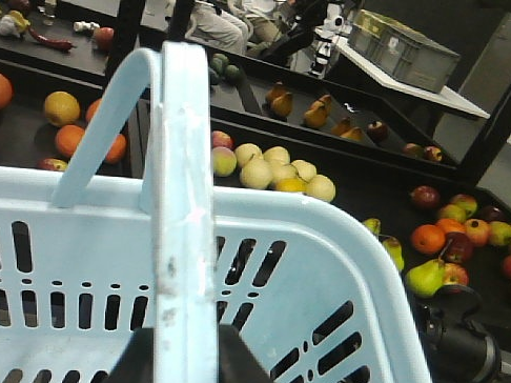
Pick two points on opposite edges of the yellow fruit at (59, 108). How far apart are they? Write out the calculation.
Physical size ~ 8.4 cm
Edge pixels: (43, 113), (79, 104)
Size in pixels = sqrt((79 - 43)**2 + (113 - 104)**2) = 37 px
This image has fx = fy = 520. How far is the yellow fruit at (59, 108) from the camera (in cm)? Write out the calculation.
Depth = focal length * physical size / size in pixels = 520 * 8.4 / 37 = 118.1 cm
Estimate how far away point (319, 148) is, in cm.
150.4
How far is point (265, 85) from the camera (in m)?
2.126
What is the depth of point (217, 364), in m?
0.101
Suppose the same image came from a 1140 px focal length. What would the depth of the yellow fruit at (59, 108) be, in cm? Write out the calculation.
Depth = focal length * physical size / size in pixels = 1140 * 8.4 / 37 = 258.8 cm
